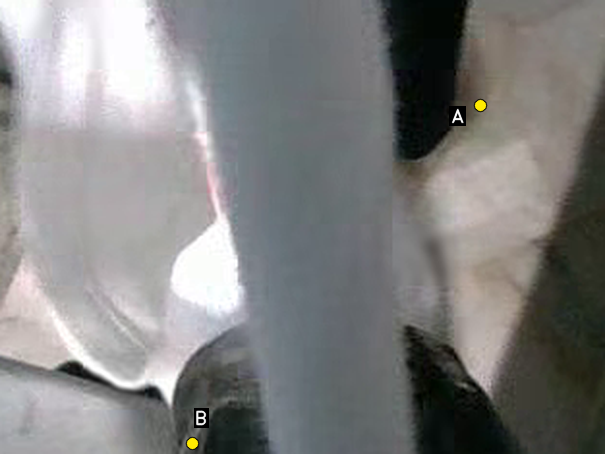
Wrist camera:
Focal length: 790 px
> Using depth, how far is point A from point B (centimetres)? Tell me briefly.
Around 84.8 cm.
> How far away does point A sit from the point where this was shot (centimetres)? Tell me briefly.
Point A sits about 87.9 cm away.
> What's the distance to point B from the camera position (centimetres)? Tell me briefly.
Around 7.1 cm.
